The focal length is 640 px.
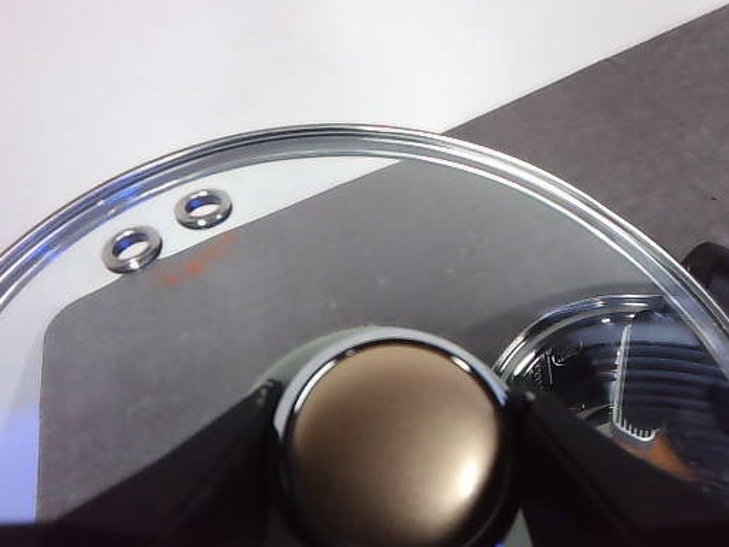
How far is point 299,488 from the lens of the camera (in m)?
0.106

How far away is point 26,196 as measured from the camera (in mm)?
782

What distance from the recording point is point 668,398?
6.78 inches

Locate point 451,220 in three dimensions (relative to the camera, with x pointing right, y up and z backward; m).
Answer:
(0.026, 0.016, -0.193)

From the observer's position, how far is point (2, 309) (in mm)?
178

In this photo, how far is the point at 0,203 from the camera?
0.777 metres

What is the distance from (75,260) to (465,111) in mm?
788

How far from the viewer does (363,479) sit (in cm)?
10.6

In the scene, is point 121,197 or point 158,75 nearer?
point 121,197

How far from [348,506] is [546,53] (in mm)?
884

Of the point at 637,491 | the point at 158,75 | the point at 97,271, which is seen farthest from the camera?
the point at 158,75

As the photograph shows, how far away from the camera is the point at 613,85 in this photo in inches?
34.42

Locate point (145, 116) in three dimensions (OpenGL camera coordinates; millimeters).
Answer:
(-253, 182, -761)

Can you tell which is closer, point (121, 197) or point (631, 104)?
point (121, 197)

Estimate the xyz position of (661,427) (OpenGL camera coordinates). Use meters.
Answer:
(0.080, -0.041, -0.170)

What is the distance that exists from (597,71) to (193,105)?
0.557 m

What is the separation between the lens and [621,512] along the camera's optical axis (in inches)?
3.14

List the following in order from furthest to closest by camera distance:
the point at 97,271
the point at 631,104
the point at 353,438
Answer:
the point at 631,104
the point at 97,271
the point at 353,438

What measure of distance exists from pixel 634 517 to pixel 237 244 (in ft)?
0.449

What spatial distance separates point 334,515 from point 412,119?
82.7cm

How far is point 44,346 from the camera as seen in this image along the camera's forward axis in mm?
179

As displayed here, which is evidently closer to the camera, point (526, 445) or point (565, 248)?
point (526, 445)

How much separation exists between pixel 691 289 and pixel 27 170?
76.2 cm
